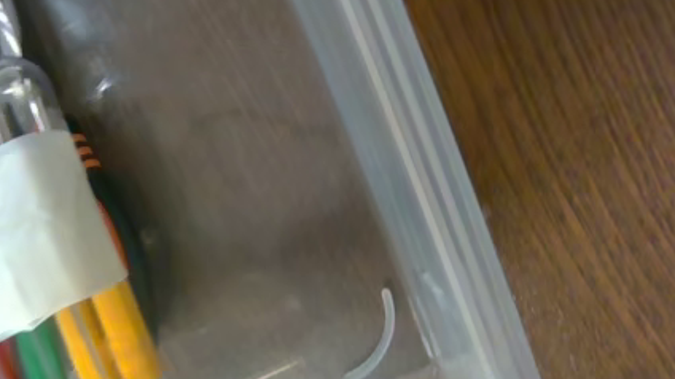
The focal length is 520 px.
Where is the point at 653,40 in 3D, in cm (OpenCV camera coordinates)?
(10.1, -4.7, 17.9)

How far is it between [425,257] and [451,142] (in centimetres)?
4.0

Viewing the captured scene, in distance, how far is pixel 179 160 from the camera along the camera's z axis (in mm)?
182

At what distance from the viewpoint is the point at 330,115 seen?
181 millimetres

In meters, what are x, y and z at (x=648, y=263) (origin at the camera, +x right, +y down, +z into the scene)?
(0.105, 0.026, 0.185)

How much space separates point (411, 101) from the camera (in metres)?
0.18

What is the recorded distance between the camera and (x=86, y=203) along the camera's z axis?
0.466 ft

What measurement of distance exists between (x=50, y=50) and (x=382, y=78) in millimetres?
119

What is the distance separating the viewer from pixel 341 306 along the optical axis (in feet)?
0.61

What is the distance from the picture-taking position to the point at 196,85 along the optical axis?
180 mm

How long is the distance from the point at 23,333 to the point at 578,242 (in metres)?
0.18

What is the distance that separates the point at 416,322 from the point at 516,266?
0.130 ft

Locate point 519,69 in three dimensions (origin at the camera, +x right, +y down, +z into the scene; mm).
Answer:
(59, -39, 180)

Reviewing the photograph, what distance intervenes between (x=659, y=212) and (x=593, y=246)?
0.078ft

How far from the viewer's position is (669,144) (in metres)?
0.18

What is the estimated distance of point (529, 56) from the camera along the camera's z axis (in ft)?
0.59

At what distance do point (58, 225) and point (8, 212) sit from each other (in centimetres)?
1.4

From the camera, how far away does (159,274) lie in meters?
0.19
